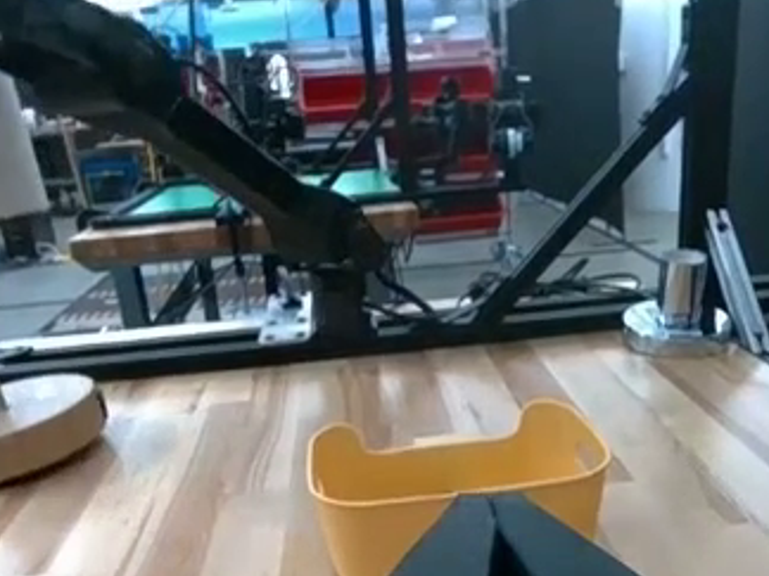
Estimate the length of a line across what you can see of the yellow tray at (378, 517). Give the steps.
Actual size ≈ 15.6 cm
Edges: (319, 516), (605, 445)
Apparent size = √((605 - 319)² + (516 - 445)²) = 295 px
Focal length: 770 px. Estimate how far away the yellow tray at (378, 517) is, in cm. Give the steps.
Distance from the camera = focal length · actual size / apparent size = 770 · 15.6 / 295 = 40.7 cm
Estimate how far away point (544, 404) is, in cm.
46.8
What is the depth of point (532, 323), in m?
0.75
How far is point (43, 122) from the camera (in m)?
0.52
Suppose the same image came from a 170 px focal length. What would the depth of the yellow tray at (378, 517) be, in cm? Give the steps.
Distance from the camera = focal length · actual size / apparent size = 170 · 15.6 / 295 = 9.0 cm
